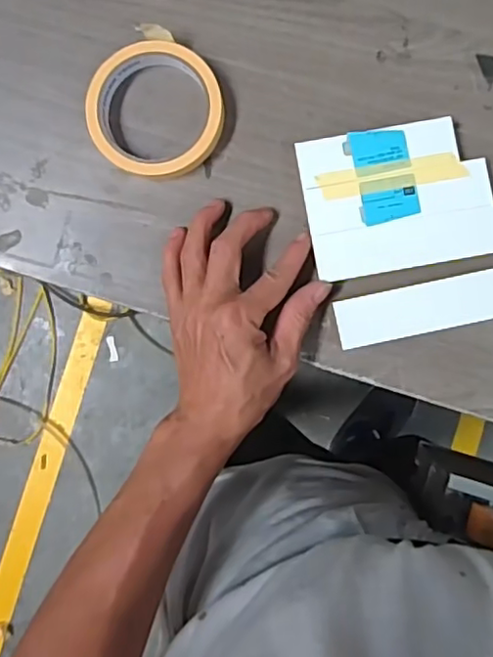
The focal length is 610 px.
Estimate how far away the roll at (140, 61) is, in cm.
44.6
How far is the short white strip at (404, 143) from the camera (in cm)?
44.6
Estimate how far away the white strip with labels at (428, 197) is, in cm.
44.3
